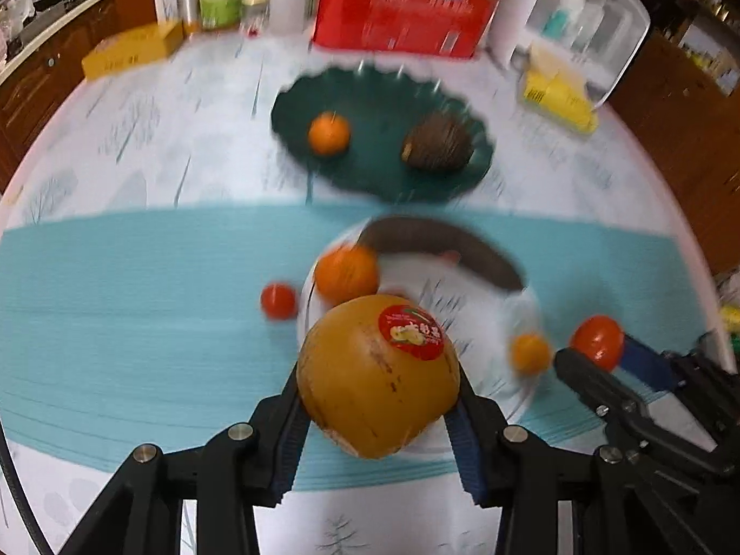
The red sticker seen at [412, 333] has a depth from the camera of 8.9 centimetres.
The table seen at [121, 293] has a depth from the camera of 21.5 centimetres.
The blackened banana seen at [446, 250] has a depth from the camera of 25.7 centimetres.
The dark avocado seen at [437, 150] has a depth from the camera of 27.9 centimetres.
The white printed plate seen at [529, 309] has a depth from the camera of 27.3 centimetres.
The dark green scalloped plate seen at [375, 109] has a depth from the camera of 35.1 centimetres.
